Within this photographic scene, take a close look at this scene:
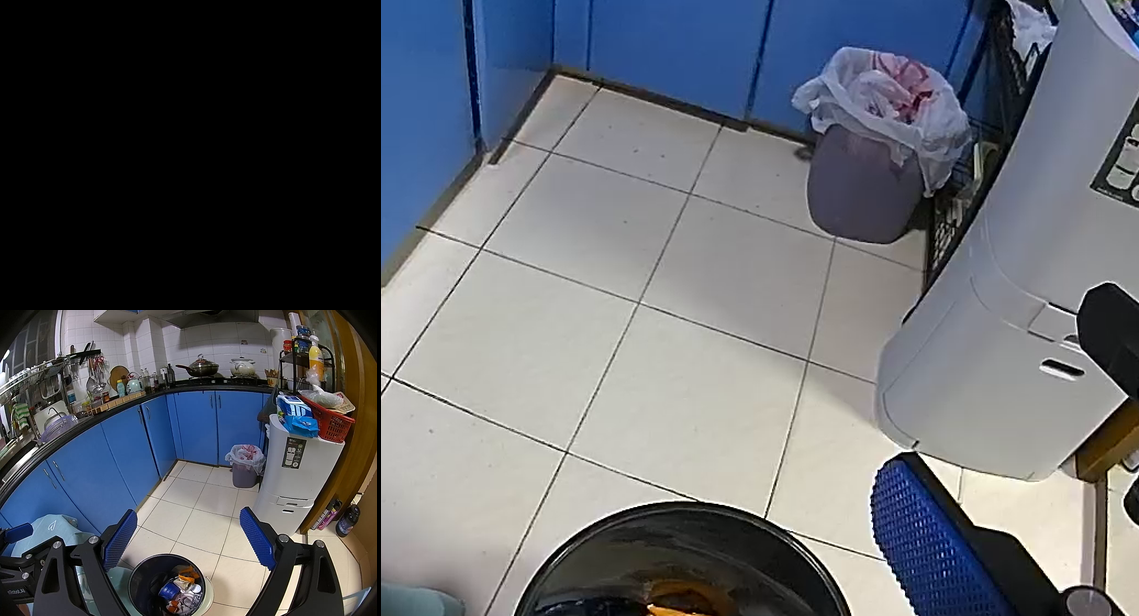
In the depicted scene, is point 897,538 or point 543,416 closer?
point 897,538

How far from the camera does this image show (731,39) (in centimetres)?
129.4

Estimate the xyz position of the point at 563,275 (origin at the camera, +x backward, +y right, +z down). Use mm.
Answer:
(-1107, -329, -54)

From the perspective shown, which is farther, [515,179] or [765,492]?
[515,179]

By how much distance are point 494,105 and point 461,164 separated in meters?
0.136

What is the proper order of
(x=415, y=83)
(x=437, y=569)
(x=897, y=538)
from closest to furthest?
(x=897, y=538)
(x=437, y=569)
(x=415, y=83)

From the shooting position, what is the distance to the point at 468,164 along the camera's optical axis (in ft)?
3.985

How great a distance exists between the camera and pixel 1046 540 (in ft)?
3.297

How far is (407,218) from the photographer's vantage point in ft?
3.296

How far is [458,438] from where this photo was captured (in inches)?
34.58

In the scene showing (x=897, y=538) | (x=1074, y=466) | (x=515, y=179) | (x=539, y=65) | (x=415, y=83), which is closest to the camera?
(x=897, y=538)

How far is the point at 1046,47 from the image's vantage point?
2.637 ft

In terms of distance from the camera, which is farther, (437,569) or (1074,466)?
(1074,466)

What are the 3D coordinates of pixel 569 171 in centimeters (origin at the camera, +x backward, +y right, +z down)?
(-126.3, -36.4, -26.5)

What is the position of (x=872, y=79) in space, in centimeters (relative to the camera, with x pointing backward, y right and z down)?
(-116.0, 21.4, -39.8)

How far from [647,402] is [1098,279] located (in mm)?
648

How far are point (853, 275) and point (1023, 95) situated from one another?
0.528m

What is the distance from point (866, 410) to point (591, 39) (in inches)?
37.23

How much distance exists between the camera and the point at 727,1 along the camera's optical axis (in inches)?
48.38

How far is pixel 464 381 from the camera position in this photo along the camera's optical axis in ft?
3.064

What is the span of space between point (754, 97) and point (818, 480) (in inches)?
31.60

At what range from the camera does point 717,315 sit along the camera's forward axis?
1.127 m

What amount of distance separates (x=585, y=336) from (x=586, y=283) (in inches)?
4.28
